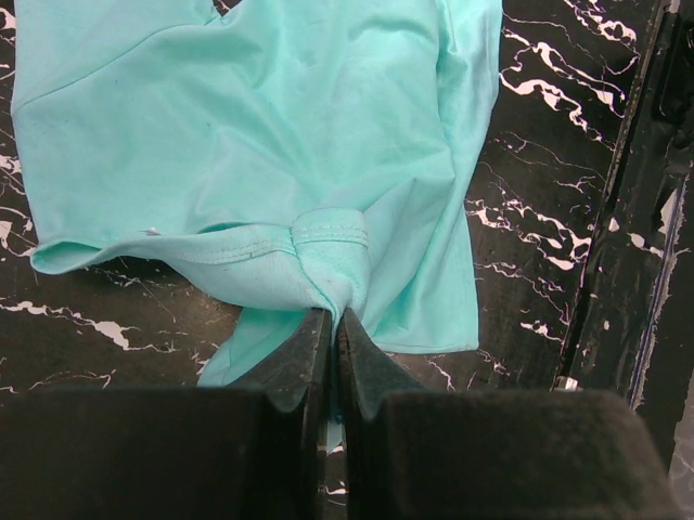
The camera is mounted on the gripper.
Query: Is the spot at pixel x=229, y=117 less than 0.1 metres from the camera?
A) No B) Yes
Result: A
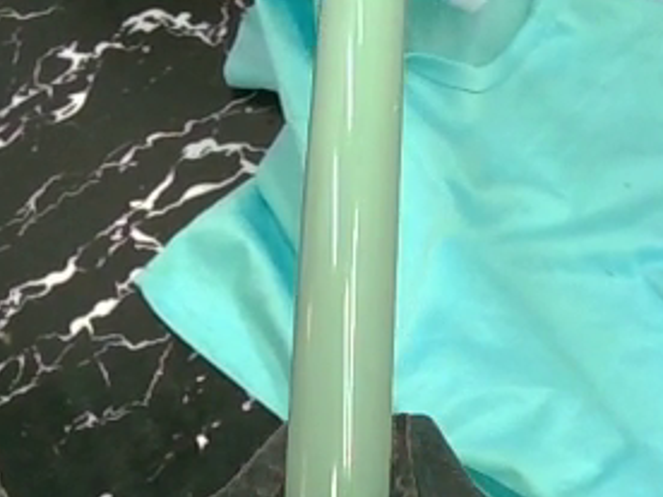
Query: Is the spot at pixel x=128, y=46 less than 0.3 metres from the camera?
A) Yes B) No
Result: B
